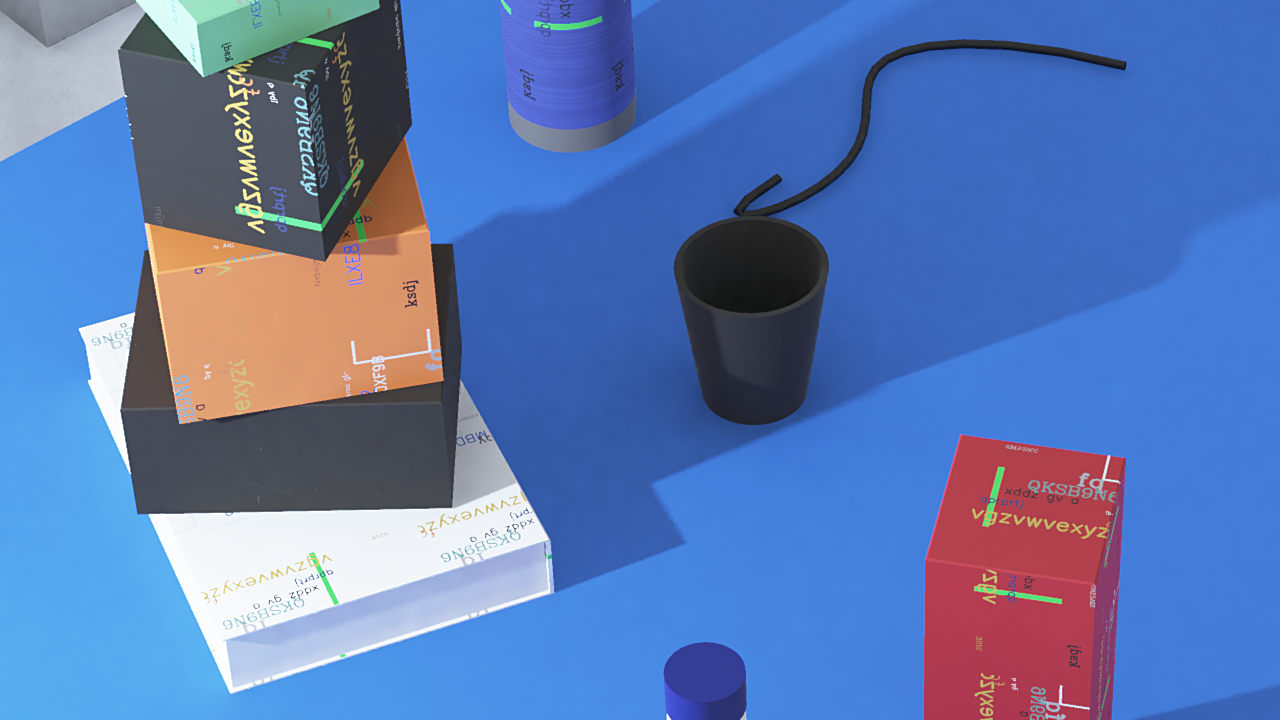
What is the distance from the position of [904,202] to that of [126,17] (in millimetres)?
1581

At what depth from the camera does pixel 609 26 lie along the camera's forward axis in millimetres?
2058

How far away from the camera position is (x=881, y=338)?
1.988 meters

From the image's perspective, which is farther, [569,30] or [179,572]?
[569,30]

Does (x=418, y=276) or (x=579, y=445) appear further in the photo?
(x=579, y=445)

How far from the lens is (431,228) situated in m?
2.062

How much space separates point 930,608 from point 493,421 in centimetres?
38.7

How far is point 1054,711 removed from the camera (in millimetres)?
1643

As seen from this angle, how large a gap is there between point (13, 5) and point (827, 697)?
184.8 centimetres

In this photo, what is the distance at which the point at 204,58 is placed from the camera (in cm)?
169.3

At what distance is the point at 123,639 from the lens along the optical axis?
6.099ft

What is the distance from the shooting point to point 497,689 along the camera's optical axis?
1.827m

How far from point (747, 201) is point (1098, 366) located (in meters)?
0.206

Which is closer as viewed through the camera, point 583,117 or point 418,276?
point 418,276

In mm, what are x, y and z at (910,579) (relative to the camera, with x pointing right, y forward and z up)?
(122, 1868, -99)

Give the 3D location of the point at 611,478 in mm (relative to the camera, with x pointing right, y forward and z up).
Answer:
(-13, 1924, -55)

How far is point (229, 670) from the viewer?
182.6 cm
